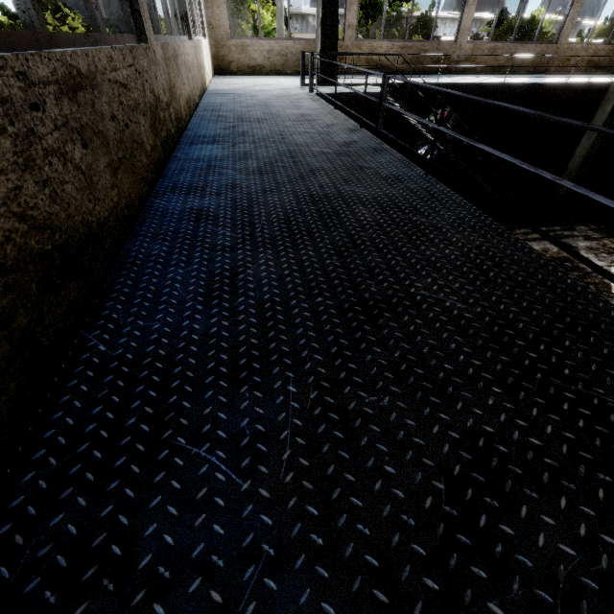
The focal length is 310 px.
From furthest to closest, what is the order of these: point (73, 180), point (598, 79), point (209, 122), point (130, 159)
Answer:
point (598, 79), point (209, 122), point (130, 159), point (73, 180)

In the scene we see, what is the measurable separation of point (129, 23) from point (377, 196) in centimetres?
269

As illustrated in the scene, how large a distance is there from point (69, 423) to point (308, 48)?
1292 centimetres

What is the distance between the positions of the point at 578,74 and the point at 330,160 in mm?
15843

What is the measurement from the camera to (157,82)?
120 inches

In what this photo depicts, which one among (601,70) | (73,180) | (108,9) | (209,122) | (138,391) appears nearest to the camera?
(138,391)

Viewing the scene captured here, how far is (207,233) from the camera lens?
201 cm

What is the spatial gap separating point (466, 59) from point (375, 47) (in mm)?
3567

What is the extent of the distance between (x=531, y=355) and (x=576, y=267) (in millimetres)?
10675

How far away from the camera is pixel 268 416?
3.43 feet

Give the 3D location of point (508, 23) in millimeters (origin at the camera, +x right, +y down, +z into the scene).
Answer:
(15870, -22278, 24125)

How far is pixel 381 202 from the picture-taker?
242 cm

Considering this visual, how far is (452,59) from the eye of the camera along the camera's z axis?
36.6 feet

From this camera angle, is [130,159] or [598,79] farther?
[598,79]

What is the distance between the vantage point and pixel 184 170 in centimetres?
296

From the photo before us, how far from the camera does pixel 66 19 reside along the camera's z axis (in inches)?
1834

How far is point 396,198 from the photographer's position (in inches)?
98.5

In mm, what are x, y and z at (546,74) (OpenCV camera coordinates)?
(9375, -9112, 12023)

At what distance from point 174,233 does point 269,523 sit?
1767 mm

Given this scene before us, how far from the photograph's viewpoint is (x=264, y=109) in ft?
18.0

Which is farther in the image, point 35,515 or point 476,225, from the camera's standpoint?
point 476,225

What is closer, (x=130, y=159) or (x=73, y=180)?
(x=73, y=180)

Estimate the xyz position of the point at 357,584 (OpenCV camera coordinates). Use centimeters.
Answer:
(12, 66, 73)
